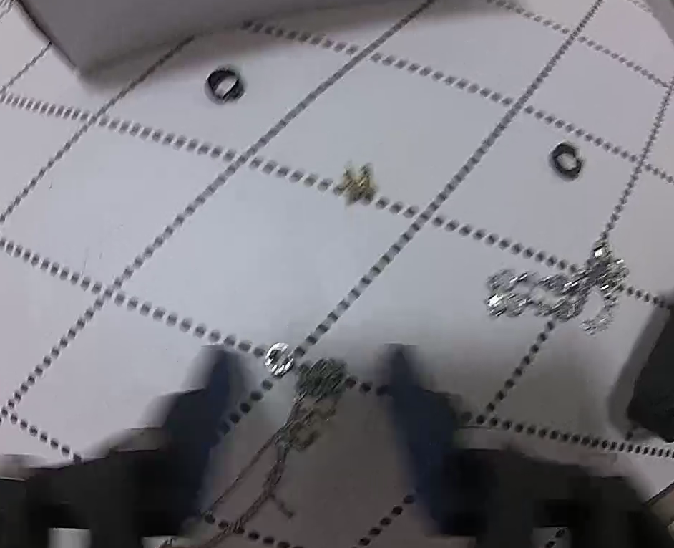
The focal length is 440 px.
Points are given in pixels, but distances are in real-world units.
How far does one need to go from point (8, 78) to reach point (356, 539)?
22.9cm

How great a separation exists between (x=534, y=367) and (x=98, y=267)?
0.15 meters

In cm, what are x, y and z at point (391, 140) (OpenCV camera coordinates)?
(1.9, -4.5, 14.4)

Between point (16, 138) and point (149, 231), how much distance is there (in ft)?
0.26

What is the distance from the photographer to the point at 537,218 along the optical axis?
0.465 feet

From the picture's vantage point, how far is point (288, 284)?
0.13 meters

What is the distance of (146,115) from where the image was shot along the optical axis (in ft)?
0.46

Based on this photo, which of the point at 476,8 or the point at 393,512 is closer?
the point at 393,512

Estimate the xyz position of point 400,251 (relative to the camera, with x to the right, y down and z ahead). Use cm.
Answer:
(2.0, -0.7, 13.7)

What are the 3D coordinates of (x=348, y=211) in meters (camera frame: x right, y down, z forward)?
(0.004, -0.020, 0.138)

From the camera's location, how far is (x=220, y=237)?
0.13 metres

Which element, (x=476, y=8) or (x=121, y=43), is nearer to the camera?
(x=121, y=43)

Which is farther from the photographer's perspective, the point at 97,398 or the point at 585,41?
the point at 585,41

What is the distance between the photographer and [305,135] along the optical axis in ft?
0.47

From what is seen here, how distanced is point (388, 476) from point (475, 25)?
0.568ft

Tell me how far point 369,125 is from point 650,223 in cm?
12.1

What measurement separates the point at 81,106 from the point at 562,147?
0.19 meters

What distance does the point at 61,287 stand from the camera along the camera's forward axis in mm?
128

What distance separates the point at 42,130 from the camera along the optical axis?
0.14m

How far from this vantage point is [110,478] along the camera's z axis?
6.0cm

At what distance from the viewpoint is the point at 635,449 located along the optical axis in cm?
12.8
